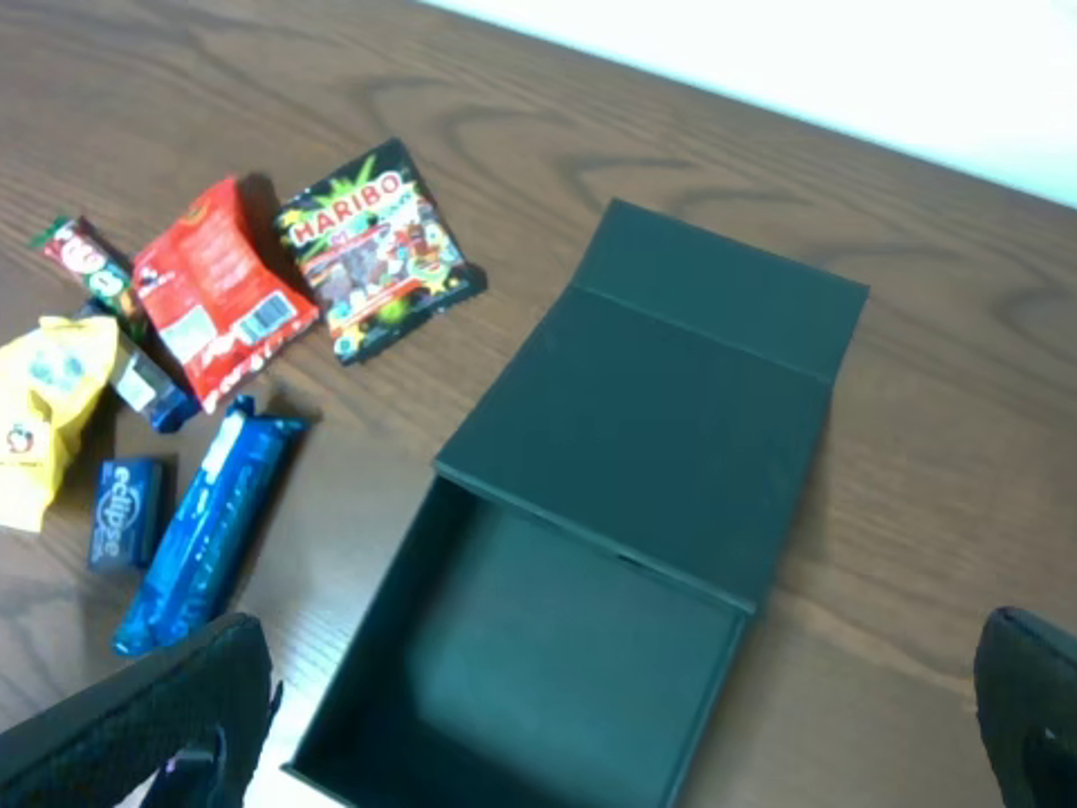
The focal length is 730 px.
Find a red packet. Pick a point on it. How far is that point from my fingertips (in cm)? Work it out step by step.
Where the fingertips would meet: pixel (611, 667), depth ≈ 9.5 cm
Red packet: pixel (223, 310), depth ≈ 52.2 cm
Forward = object depth − fingertip depth = 52.2 − 9.5 = 42.7 cm
Right of the fingertips ≈ -28.0 cm
Down from the fingertips ≈ -9.9 cm
Distance = √(forward² + right² + down²) = √(42.7² + (-28.0)² + (-9.9)²) = 52.0 cm
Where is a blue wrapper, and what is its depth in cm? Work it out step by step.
Location: (178, 604)
Edges: (174, 519), (240, 551)
Size in the image = √((240 − 174)² + (551 − 519)²) = 73 px
True size ≈ 4.6 cm
Depth = focal length × true size ÷ size in the image = 730 × 4.6 ÷ 73 = 46.0 cm
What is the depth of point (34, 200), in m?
0.611
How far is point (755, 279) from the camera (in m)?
0.525
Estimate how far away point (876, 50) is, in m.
0.493
